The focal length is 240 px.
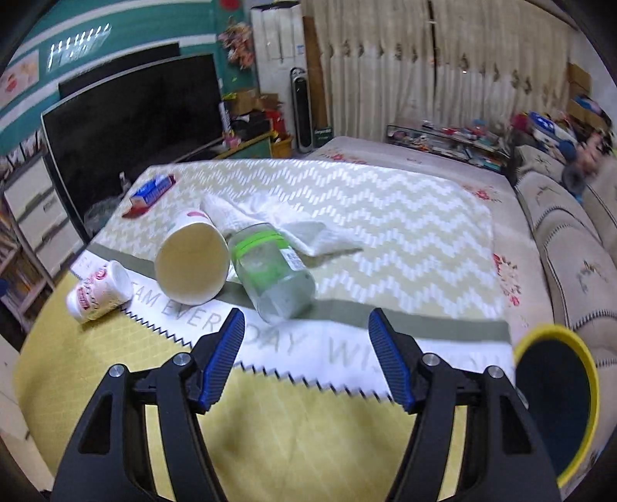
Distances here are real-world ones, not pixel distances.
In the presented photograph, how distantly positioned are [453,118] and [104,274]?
2864 millimetres

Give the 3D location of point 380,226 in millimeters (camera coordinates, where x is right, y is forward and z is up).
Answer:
(82, 252, 30)

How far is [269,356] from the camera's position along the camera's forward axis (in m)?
0.161

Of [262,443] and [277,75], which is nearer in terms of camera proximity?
[262,443]

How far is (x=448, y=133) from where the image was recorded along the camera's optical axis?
1787 mm

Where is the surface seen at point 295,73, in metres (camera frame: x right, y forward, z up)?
(-0.091, 1.765, 1.695)

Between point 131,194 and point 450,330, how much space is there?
582 mm

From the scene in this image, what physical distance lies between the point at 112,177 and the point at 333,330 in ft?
5.553

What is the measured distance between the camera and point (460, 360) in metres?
0.138

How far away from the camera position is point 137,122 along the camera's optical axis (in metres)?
1.136

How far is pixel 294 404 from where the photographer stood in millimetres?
134

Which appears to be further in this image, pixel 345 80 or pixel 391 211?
pixel 345 80

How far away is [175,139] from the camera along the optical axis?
57.60 inches

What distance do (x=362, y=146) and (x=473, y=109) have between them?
4.526 feet

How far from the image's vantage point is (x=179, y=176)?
403 mm

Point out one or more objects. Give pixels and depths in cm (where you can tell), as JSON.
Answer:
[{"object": "green band", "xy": [259, 241]}, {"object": "tipped paper cup", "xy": [191, 267], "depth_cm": 18.0}, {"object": "crumpled white napkin", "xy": [262, 216]}, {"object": "yellow-rimmed dark bin", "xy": [540, 332]}, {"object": "white pill bottle", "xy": [100, 290]}]

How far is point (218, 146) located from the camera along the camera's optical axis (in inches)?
67.41

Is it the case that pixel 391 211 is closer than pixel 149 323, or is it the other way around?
pixel 149 323
